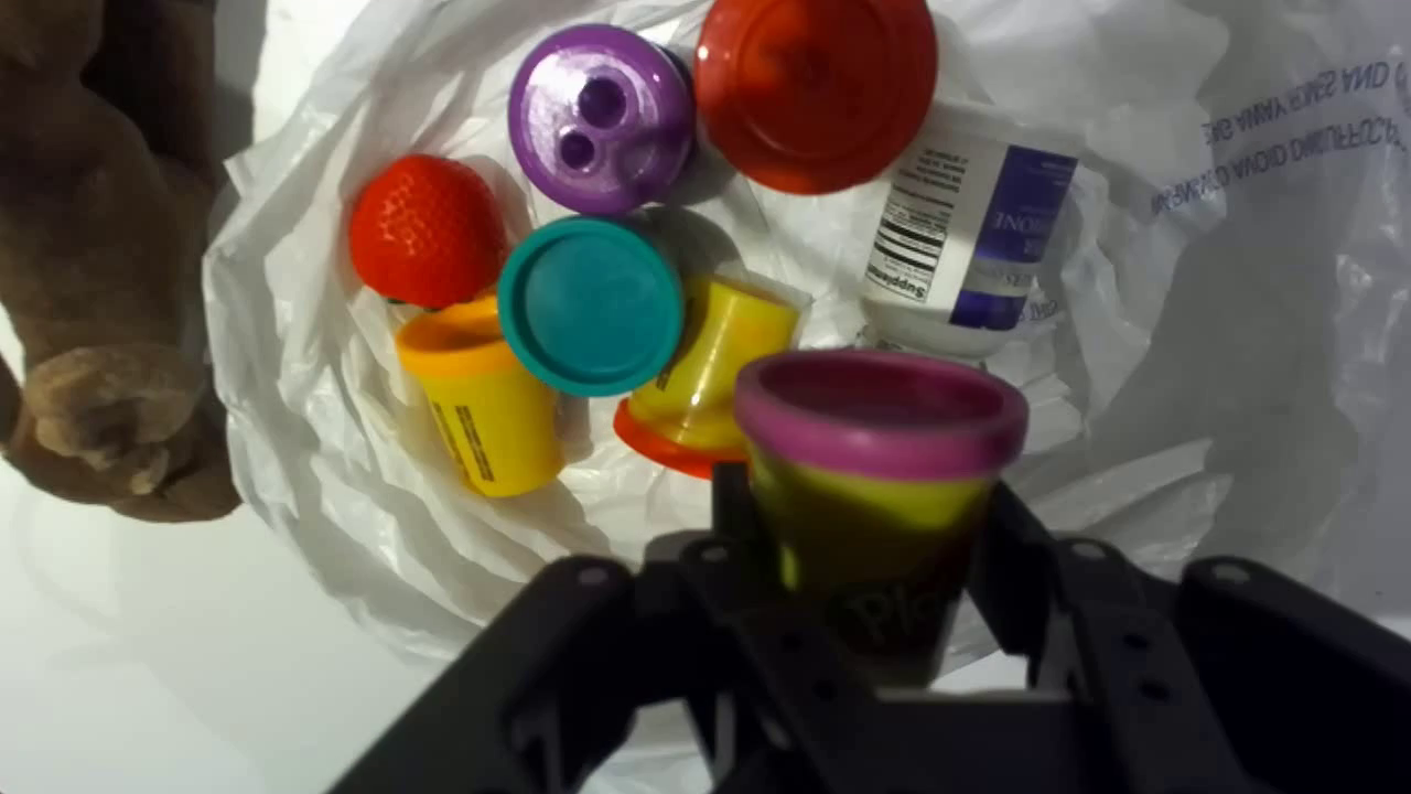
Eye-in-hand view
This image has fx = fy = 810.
The teal-lidded tub at pixel (591, 307) is how far from the camera?
Answer:
About 8.7 inches.
The orange-lidded yellow tub at pixel (496, 412) is how far from the camera?
Answer:
About 9.7 inches.
The white bottle is how far from the camera?
Answer:
About 8.4 inches.
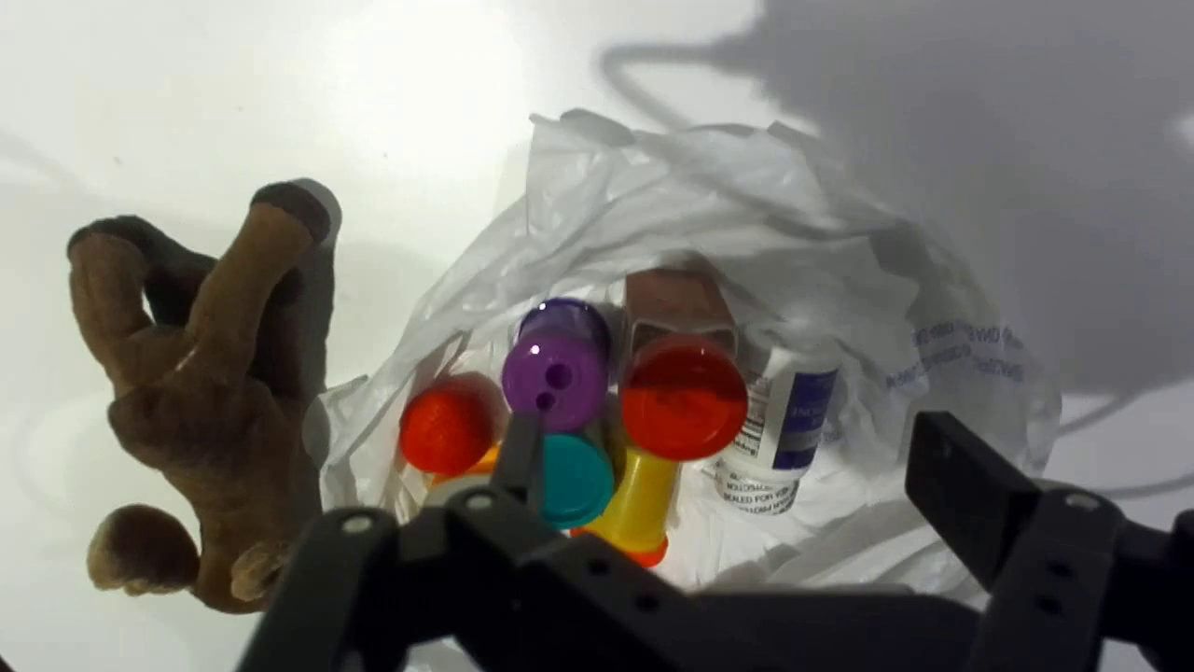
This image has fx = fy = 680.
The red ball is how far from the camera?
Answer:
About 12.5 inches.
The white bottle is how far from the camera?
Answer:
About 11.9 inches.
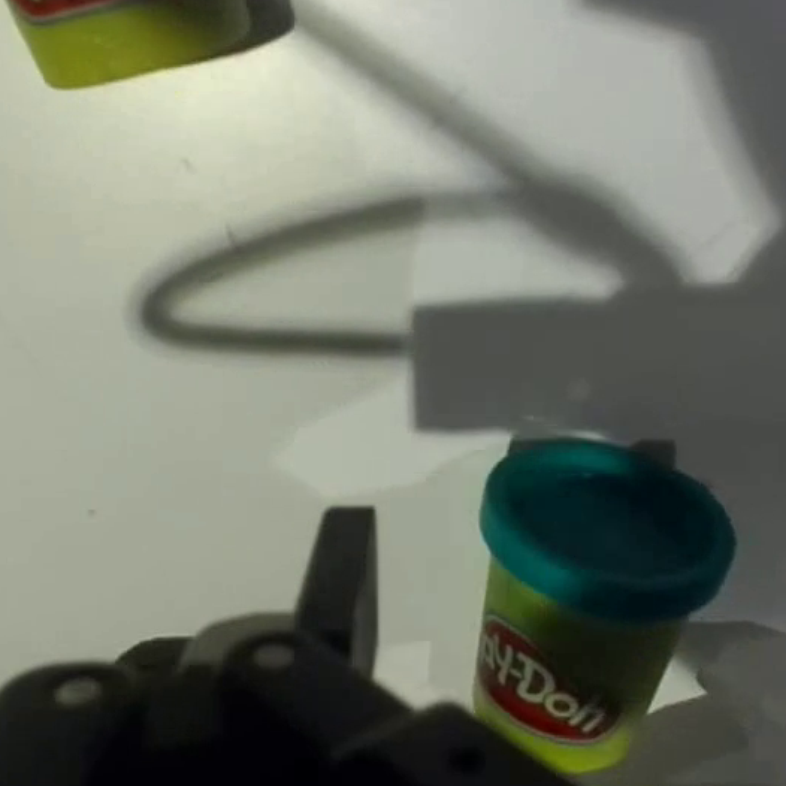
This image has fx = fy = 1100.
The teal lid is how far from the camera?
Answer:
About 8.7 inches.
